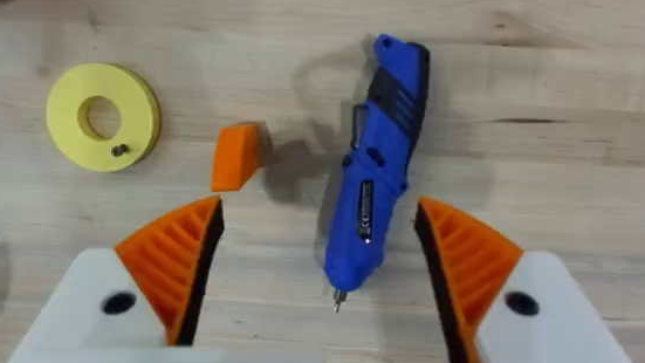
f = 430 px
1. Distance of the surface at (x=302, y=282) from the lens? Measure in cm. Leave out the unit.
39.4
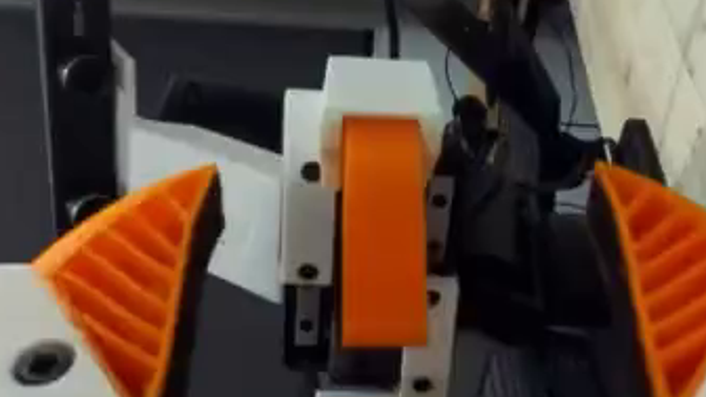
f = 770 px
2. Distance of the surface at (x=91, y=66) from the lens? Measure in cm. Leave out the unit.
32.6
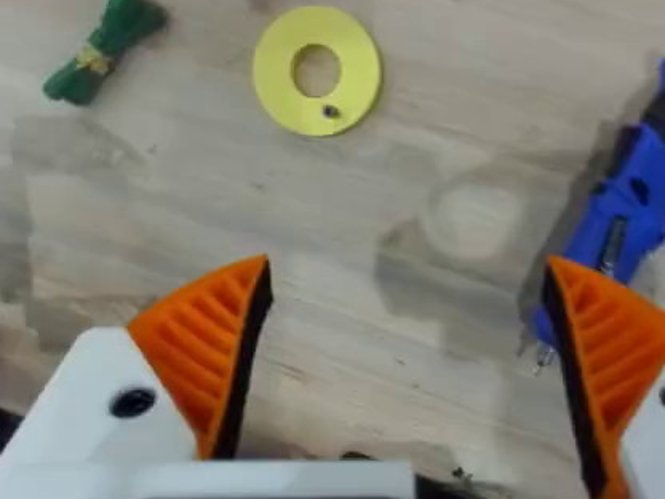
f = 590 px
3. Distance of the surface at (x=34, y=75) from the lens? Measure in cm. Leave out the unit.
46.3
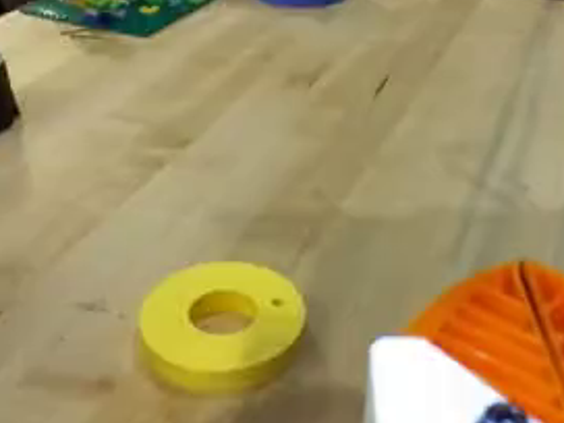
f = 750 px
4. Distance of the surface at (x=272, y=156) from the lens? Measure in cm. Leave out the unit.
58.1
